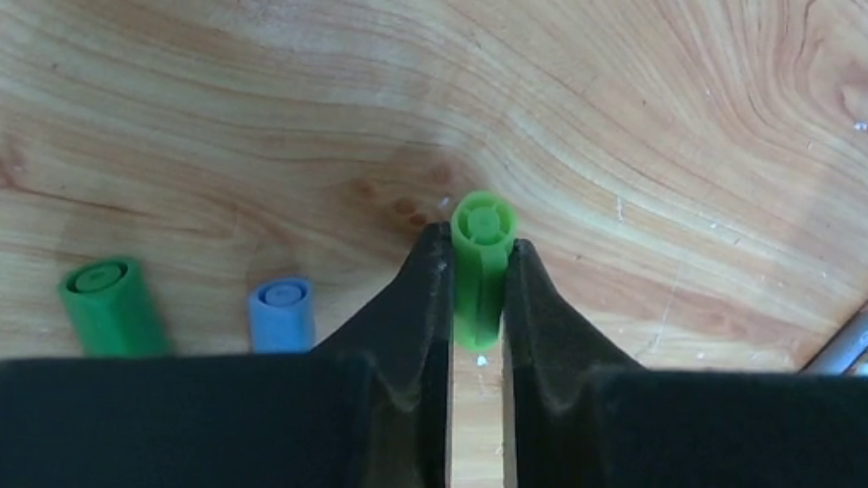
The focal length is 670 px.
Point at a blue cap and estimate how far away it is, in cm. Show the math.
Pixel: (278, 306)
Endpoints: (249, 319), (313, 313)
Size in the image = sqrt((313 - 249)^2 + (319 - 313)^2) = 64 px
Actual size: about 1.2 cm
Distance = focal length * actual size / size in the image = 670 * 1.2 / 64 = 12.6 cm
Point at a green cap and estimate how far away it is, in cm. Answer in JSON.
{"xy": [104, 294], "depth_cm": 10.5}
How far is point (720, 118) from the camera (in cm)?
19.5
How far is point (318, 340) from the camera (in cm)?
14.3
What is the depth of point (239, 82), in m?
0.114
